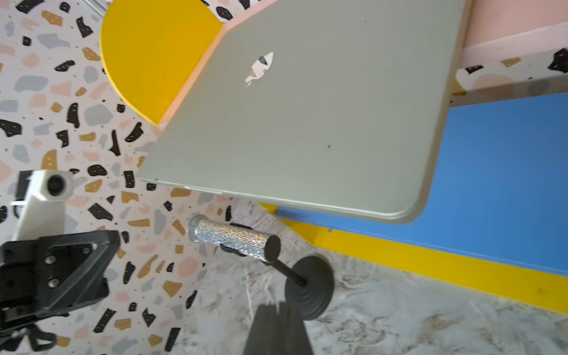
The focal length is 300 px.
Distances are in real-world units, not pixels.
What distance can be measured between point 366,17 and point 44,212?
0.350 meters

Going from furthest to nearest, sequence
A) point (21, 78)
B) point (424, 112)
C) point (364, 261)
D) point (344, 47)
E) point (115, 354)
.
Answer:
point (115, 354) > point (21, 78) > point (364, 261) > point (344, 47) > point (424, 112)

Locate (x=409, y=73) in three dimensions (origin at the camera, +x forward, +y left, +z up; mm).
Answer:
(131, -55, 43)

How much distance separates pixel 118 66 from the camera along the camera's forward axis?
381 millimetres

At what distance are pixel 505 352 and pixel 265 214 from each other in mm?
558

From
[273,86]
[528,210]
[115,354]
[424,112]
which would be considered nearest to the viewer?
[424,112]

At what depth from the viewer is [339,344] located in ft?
1.764

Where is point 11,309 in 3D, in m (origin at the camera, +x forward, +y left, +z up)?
(0.281, 0.249, -0.111)

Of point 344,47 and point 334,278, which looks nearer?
point 344,47

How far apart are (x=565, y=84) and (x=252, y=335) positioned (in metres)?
0.602

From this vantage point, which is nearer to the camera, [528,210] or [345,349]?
[528,210]

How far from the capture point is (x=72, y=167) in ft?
2.320

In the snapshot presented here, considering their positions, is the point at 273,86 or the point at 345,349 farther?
the point at 345,349

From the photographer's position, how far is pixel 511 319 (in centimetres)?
40.8

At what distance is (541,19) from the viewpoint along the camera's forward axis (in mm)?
117

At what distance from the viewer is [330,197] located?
12.6 cm

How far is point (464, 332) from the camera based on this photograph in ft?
1.423

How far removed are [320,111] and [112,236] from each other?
24.6 centimetres

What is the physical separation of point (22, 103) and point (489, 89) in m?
0.942

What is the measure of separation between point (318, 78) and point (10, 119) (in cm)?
76.3

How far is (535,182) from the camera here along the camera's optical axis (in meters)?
0.327

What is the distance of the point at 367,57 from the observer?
15.6 centimetres

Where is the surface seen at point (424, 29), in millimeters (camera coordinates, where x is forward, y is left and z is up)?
(138, -67, 66)
